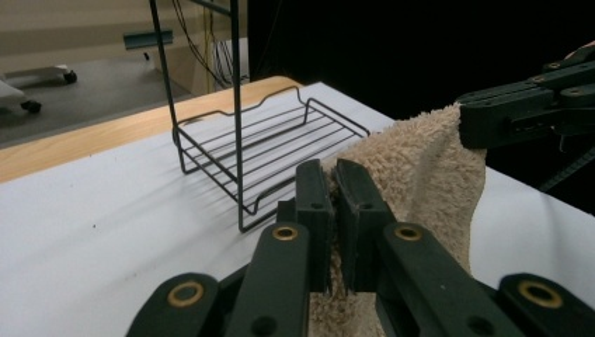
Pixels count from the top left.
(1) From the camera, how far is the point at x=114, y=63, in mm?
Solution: ~1925 millimeters
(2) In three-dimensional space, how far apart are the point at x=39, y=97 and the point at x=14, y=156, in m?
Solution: ~1.559 meters
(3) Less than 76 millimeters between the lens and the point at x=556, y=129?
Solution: no
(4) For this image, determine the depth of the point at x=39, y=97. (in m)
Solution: ~1.525 meters
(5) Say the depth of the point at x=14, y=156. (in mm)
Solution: ~355 millimeters
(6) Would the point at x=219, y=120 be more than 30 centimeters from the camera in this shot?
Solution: yes
